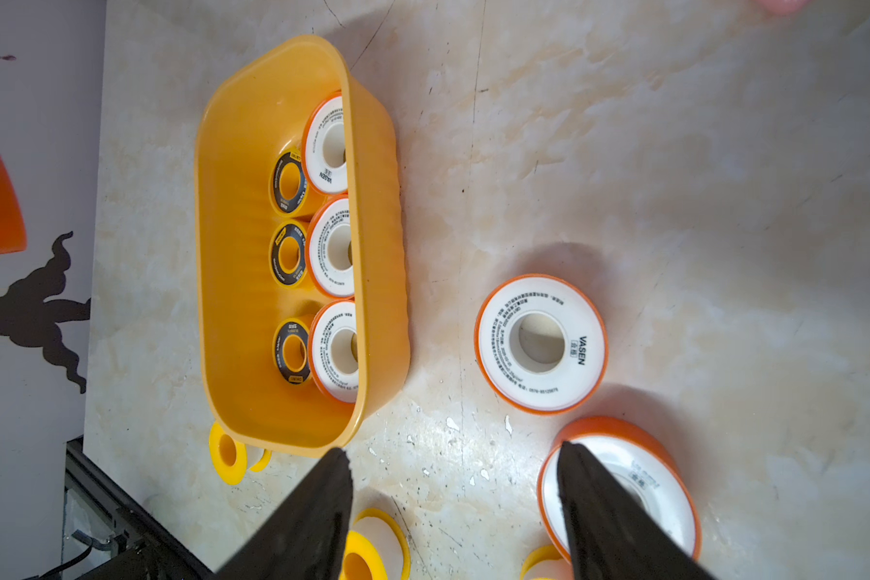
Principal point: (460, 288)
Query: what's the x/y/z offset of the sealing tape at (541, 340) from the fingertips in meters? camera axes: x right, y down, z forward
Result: 0.053, -0.015, 0.107
